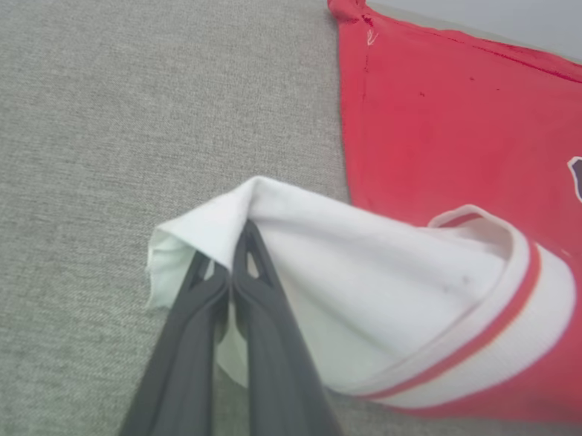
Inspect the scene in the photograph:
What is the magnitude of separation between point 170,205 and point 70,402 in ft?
0.251

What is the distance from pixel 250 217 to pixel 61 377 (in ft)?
0.260

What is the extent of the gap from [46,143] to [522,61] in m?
0.368

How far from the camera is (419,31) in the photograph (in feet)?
1.022

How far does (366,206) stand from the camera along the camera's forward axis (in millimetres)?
167

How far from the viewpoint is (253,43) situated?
0.233 m

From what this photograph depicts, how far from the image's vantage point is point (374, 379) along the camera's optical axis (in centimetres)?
10.5

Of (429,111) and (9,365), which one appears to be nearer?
(9,365)

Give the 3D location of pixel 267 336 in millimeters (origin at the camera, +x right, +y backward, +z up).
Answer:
(-5, -67, -22)

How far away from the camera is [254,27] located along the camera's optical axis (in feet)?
0.811

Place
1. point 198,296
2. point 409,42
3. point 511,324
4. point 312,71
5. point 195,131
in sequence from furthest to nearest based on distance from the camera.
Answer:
point 409,42, point 312,71, point 195,131, point 511,324, point 198,296

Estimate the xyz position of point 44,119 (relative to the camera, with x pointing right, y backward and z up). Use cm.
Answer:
(-11.4, -15.4, 4.6)

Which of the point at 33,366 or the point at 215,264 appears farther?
the point at 33,366

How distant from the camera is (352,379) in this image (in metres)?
0.109

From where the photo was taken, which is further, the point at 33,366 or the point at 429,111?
the point at 429,111

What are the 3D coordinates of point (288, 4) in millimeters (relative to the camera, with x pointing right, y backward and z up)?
(-2, -290, 175)

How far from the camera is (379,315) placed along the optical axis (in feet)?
0.322

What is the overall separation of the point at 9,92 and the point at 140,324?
0.442 ft

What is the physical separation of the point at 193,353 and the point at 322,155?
0.137 metres

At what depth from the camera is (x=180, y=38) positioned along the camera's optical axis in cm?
21.7

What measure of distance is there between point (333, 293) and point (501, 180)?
155 mm

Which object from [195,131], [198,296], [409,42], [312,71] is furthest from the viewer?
[409,42]

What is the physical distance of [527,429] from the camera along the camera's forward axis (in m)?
0.141
